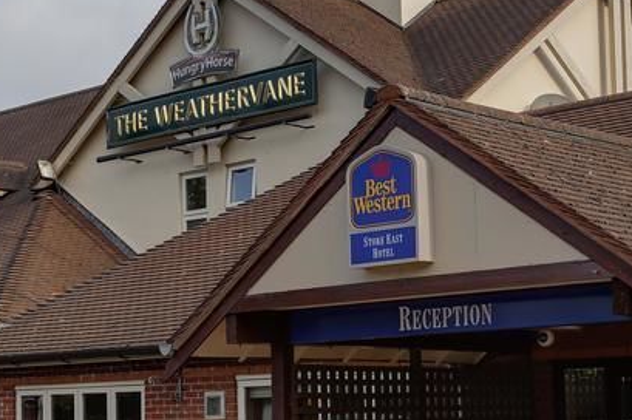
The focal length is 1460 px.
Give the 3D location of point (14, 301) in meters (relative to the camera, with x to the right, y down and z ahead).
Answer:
(-4.43, 1.35, 21.22)

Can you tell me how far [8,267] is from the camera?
22354 mm

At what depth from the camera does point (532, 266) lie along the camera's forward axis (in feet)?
32.2

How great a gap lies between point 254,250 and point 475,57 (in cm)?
1072

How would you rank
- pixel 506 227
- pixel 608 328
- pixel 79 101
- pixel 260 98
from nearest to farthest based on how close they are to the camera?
pixel 506 227 → pixel 608 328 → pixel 260 98 → pixel 79 101

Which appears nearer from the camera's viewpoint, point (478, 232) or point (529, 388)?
point (478, 232)

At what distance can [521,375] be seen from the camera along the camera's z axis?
45.1ft

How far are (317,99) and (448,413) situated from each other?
27.0 feet

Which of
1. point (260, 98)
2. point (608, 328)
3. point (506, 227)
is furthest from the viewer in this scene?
point (260, 98)

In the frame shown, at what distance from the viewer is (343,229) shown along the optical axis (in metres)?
11.0

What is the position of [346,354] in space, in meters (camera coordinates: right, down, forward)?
(0.27, 1.25, 12.58)

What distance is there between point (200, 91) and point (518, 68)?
472 centimetres

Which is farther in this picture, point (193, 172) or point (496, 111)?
point (193, 172)

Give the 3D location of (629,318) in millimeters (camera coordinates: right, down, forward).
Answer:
(2034, 709, 9531)

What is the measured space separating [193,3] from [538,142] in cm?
1253

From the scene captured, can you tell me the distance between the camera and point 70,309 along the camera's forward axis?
19.5 meters

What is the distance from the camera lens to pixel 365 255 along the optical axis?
10730 mm

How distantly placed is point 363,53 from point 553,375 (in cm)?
850

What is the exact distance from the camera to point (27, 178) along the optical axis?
28.1m

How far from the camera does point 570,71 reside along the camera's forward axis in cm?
2247

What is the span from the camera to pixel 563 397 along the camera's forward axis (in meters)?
13.7

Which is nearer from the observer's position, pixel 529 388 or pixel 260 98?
pixel 529 388

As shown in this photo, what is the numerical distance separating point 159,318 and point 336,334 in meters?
6.21
